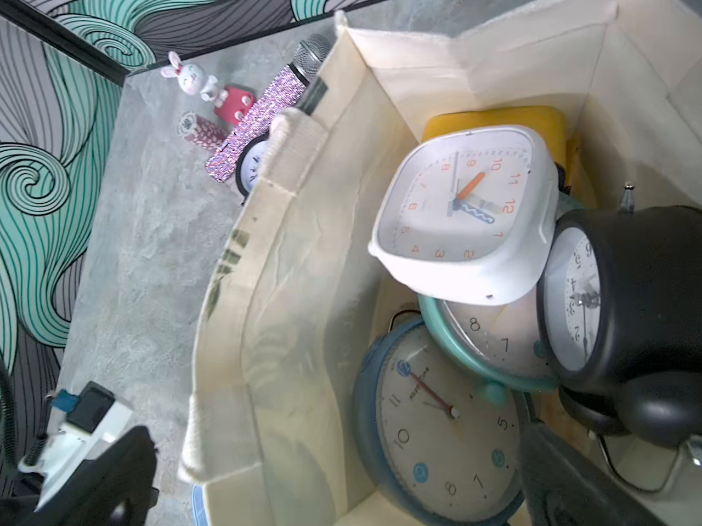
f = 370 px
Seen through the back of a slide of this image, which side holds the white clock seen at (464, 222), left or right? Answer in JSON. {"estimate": "left"}
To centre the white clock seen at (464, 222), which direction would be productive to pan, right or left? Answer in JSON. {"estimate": "right"}
